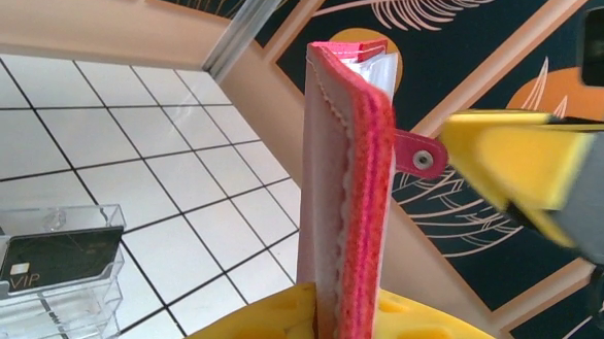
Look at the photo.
Looking down the gripper's axis, how far ahead of the tips is the dark card at [62, 261]?
Roughly 18.7 centimetres.

left or right of the gripper, the dark card at [62, 261]?
The answer is left.

